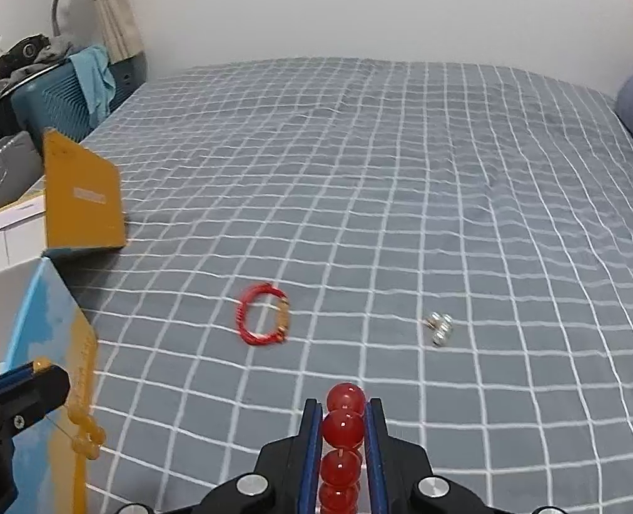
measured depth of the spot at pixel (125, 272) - 44.5 cm
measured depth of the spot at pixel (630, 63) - 76.8 cm
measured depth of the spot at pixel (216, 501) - 6.2 cm
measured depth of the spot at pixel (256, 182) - 60.5 cm
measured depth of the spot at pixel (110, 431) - 27.5 cm
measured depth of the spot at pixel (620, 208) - 50.4 cm
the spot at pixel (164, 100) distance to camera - 99.9 cm
